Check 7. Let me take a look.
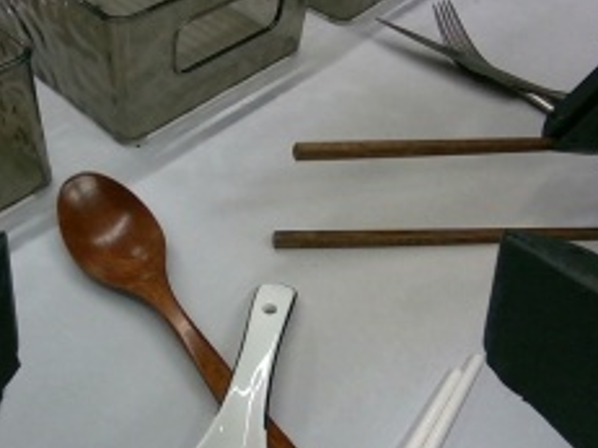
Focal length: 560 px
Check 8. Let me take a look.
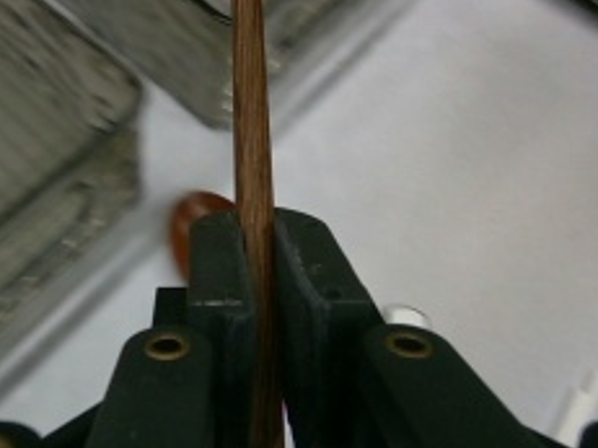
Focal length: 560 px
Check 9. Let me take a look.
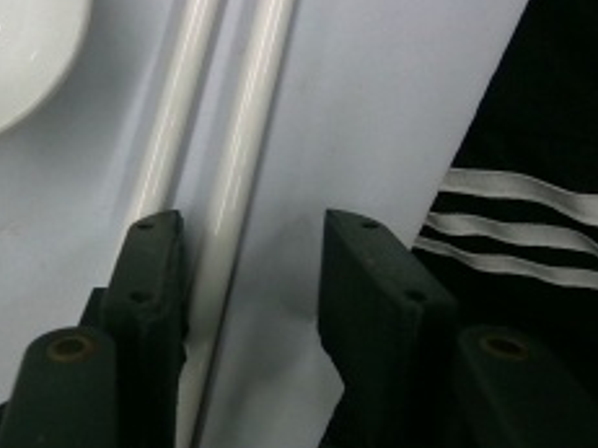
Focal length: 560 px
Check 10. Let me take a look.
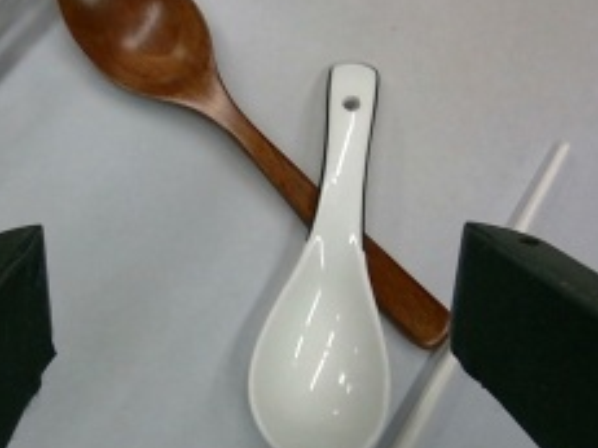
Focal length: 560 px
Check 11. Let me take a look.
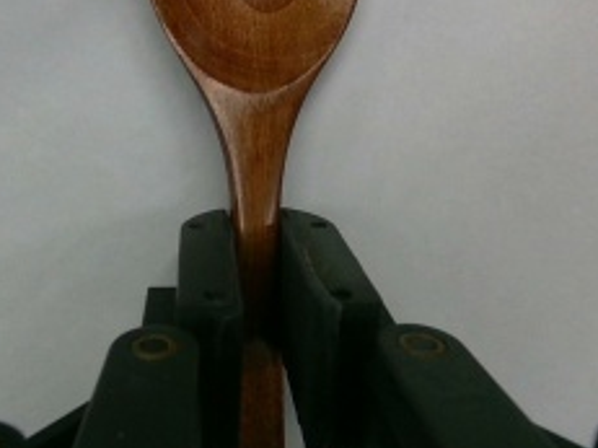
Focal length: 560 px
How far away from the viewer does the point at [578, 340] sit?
about 12.5 centimeters

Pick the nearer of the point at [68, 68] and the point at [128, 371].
the point at [128, 371]

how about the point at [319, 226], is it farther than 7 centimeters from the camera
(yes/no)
yes

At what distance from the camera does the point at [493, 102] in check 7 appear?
about 37.4 centimeters

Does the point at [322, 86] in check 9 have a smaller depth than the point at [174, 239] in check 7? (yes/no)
yes

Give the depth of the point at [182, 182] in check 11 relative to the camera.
about 10.8 centimeters

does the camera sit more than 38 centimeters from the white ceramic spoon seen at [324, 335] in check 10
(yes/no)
no

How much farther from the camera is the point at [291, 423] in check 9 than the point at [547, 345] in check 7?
3.0 centimeters

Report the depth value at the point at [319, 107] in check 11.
about 11.4 centimeters

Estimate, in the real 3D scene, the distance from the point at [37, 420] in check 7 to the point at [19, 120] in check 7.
about 12.6 centimeters

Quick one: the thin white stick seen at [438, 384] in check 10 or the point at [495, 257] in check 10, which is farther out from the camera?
the thin white stick seen at [438, 384] in check 10

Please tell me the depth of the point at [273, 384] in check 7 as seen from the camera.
about 22.5 centimeters

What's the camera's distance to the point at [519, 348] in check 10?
about 9.0 centimeters

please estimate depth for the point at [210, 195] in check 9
about 10.8 centimeters

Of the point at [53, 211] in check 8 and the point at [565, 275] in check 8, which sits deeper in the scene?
the point at [565, 275] in check 8

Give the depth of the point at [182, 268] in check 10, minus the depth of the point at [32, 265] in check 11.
8.6 centimeters

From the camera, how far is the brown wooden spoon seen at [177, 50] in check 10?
about 19.0 centimeters

